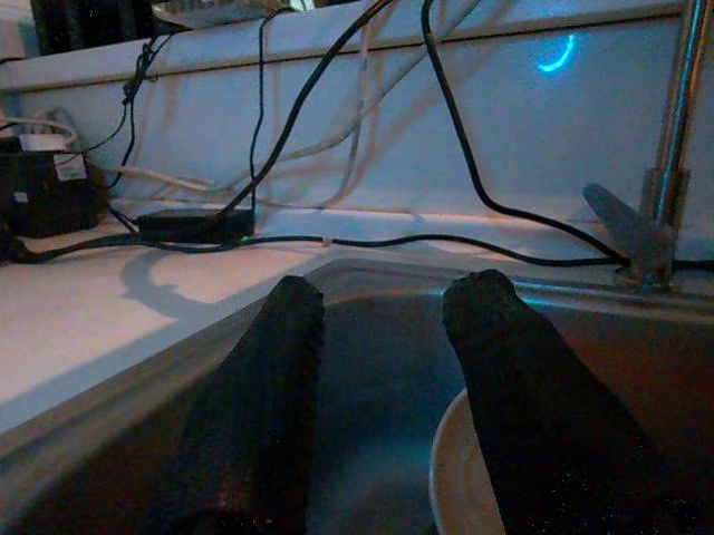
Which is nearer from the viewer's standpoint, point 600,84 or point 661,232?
point 661,232

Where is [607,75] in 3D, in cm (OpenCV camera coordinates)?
(19.6, -14.6, 34.0)

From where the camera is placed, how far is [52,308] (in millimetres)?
333

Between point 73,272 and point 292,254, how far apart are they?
0.209 metres

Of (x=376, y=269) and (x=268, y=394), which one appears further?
(x=376, y=269)

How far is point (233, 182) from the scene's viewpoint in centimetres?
53.3

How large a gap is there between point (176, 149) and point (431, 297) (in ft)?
1.305

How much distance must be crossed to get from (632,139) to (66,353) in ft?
1.390

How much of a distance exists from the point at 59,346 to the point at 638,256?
1.275 feet

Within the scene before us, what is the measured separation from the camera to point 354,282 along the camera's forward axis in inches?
14.71

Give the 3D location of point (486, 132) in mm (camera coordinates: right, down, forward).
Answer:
(118, -117, 392)

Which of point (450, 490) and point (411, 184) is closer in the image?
point (450, 490)

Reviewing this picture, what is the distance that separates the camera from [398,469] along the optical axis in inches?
14.15

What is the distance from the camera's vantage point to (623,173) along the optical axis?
356 mm

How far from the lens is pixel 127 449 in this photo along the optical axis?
0.200 metres

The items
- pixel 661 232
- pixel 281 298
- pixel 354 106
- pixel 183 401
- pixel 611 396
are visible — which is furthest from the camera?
pixel 354 106

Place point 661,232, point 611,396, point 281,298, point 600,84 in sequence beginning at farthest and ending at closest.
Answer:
point 600,84 → point 661,232 → point 281,298 → point 611,396

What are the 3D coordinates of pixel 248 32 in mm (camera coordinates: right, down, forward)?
(-109, -241, 461)

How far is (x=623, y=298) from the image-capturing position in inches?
12.72

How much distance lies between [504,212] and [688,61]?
14.9cm

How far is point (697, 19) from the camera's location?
275mm

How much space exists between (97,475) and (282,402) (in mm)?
167

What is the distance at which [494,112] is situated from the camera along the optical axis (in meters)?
0.384
